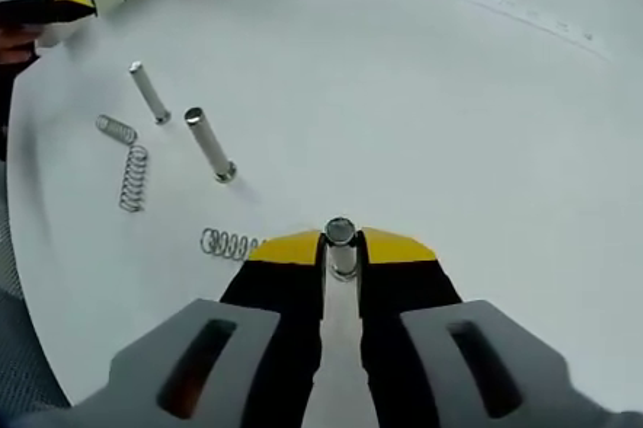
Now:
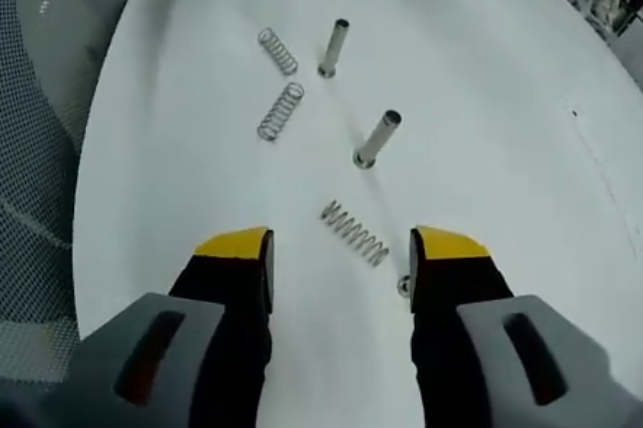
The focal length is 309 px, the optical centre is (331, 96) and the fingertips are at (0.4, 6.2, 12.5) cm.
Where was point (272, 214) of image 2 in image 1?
[168, 270]
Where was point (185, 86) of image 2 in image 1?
[64, 207]
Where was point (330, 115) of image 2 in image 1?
[179, 154]
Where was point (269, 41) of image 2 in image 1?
[109, 125]
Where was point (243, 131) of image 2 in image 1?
[115, 215]
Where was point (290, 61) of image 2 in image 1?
[128, 131]
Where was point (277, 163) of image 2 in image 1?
[151, 225]
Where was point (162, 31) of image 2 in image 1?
[35, 175]
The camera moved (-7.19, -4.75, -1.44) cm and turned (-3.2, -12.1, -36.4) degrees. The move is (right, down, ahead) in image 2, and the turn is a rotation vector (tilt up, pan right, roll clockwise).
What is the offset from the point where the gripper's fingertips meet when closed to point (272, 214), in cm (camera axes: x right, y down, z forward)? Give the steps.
Match in image 1: (168, 270)
Lens distortion: too large to triangulate
Estimated depth ~ 18.7 cm
Right of the camera ~ -3.8 cm
Down from the camera ~ 7.6 cm
Offset = (right, down, depth) - fingertips = (-3.8, 7.6, 18.7) - (0.4, 6.2, 12.5) = (-4.2, 1.4, 6.2) cm
If I closed now, would that point be between the fingertips? no
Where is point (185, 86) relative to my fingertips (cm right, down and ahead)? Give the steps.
Match in image 1: (64, 207)
Lens distortion: too large to triangulate
Estimated depth ~ 23.4 cm
Right of the camera ~ -12.0 cm
Down from the camera ~ -0.8 cm
Offset = (right, down, depth) - fingertips = (-12.0, -0.8, 23.4) - (0.4, 6.2, 12.5) = (-12.4, -7.0, 10.9) cm
If I closed now, would that point be between the fingertips? no
